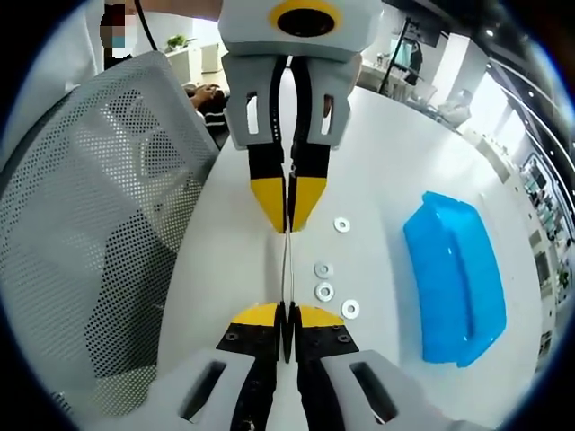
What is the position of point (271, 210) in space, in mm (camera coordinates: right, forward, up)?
(-12, 128, 6)

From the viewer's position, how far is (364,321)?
128 millimetres

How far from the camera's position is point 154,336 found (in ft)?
0.362

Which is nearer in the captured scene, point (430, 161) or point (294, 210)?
point (294, 210)

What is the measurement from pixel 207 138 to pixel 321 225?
16.7 centimetres

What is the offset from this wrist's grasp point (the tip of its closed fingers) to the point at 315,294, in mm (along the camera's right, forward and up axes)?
(16, 12, 4)

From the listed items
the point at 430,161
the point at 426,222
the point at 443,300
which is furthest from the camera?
the point at 430,161

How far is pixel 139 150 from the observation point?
0.431ft

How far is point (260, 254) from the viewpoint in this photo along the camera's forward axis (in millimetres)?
150

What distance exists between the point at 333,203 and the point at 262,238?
0.082m

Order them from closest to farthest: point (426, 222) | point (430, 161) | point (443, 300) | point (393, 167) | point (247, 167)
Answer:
point (443, 300) < point (426, 222) < point (247, 167) < point (393, 167) < point (430, 161)

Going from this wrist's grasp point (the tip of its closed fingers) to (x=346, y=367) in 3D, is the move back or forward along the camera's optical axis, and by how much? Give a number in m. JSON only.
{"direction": "back", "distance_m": 0.078}

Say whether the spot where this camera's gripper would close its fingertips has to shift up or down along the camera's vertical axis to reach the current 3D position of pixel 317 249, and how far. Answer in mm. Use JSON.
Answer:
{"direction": "up", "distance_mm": 37}

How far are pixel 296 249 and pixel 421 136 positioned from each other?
1.543 ft

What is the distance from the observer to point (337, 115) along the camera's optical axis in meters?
0.102

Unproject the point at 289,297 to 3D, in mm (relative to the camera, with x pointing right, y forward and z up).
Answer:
(0, 134, -58)

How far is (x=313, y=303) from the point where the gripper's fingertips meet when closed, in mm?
16

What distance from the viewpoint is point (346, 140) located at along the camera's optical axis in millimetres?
270

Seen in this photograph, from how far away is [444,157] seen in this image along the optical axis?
1.101ft

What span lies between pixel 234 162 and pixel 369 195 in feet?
0.529

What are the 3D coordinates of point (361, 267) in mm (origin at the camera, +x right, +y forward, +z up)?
(63, 155, -42)

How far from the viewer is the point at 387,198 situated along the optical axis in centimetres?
20.9

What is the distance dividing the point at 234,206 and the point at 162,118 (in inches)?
4.89

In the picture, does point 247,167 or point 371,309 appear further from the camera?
point 247,167

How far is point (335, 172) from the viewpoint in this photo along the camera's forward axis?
0.219 metres

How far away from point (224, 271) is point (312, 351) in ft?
0.319

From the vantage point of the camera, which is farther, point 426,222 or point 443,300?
point 426,222
